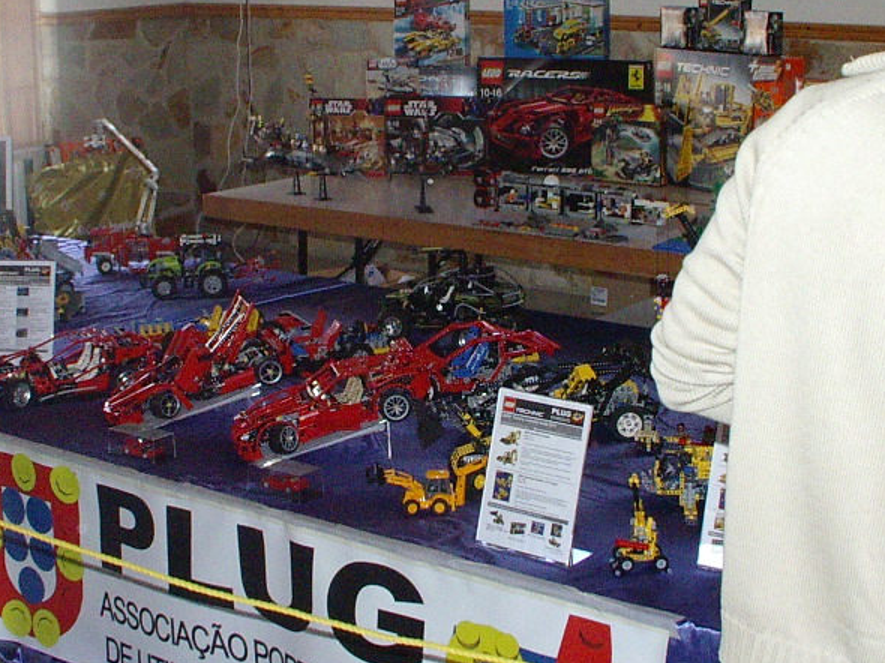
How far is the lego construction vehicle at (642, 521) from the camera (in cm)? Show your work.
Edge pixels: (632, 473), (664, 572)
Physical size ~ 18.5 cm
Size in the image = sqrt((664 - 632)**2 + (572 - 473)**2) = 104 px
Focal length ~ 1690 px
Distance = focal length * physical size / size in the image = 1690 * 18.5 / 104 = 300.6 cm
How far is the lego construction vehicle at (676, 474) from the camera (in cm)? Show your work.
Edge pixels: (683, 424), (683, 516)
Physical size ~ 18.1 cm
Size in the image = 516 - 424 = 92 px
Distance = focal length * physical size / size in the image = 1690 * 18.1 / 92 = 332.5 cm
